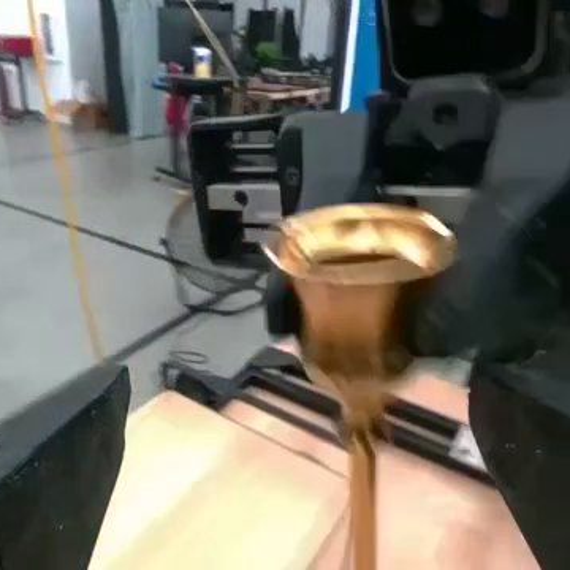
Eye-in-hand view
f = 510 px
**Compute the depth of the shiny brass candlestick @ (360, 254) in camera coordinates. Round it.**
10cm

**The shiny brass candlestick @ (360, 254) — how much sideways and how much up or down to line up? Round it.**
right: 1cm, then up: 3cm

